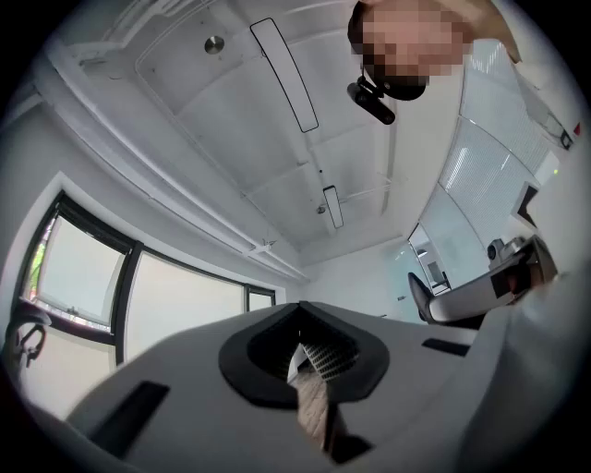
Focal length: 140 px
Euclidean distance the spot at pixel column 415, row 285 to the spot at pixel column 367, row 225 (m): 4.07
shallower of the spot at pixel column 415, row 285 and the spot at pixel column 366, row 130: spot at pixel column 415, row 285
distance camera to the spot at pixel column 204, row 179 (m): 1.53
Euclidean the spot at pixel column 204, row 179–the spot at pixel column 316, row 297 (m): 3.40
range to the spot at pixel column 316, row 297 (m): 3.39
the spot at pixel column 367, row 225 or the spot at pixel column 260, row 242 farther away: spot at pixel column 367, row 225
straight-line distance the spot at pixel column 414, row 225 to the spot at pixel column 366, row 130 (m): 2.28
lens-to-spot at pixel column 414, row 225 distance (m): 2.61
